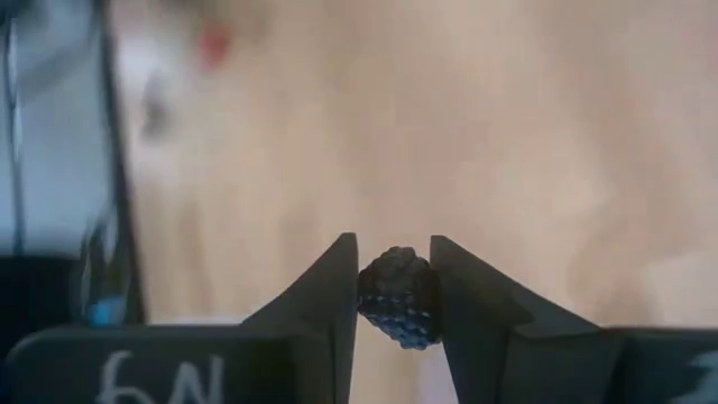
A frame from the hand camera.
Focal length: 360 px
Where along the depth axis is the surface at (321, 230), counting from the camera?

34.6 cm

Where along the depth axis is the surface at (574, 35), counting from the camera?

29.4 cm

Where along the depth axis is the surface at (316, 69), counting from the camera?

37.1 cm

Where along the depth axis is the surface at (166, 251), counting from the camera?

40.6 cm

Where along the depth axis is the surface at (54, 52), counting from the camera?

51.5 cm

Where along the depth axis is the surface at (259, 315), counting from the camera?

6.4 cm

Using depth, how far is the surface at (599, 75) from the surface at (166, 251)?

45.2 cm

